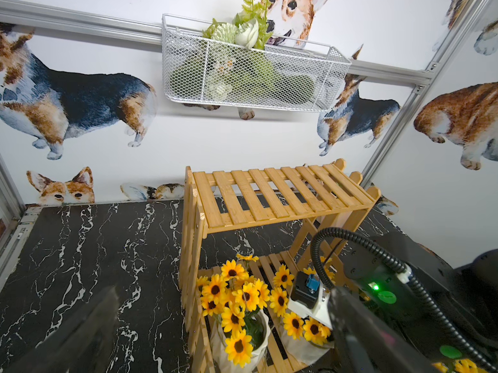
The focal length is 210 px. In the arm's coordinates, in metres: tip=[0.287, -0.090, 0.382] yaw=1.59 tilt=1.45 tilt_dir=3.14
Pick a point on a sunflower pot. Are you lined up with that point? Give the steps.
Sunflower pot: pixel (300, 350)
Where the gripper would land, going straight down: below the image
Gap right in the image ≈ 0.186 m
Gap up in the image ≈ 0.095 m
Image right, in the arm's axes = (cos(yaw), sin(yaw)) = (cos(1.59), sin(1.59)) = (-0.019, 1.000)
Image up, in the arm's axes = (-sin(yaw), cos(yaw)) = (-1.000, -0.019)
Move = gap right × image right + gap up × image up = 0.186 × (-0.019, 1.000) + 0.095 × (-1.000, -0.019) = (-0.099, 0.184) m
Goal = tip + move = (0.287, -0.090) + (-0.099, 0.184) = (0.188, 0.094) m
Length of the move = √((-0.099)² + 0.184²) = 0.209 m
Lined up (within 0.02 m)? 0.209 ≥ 0.02, so no
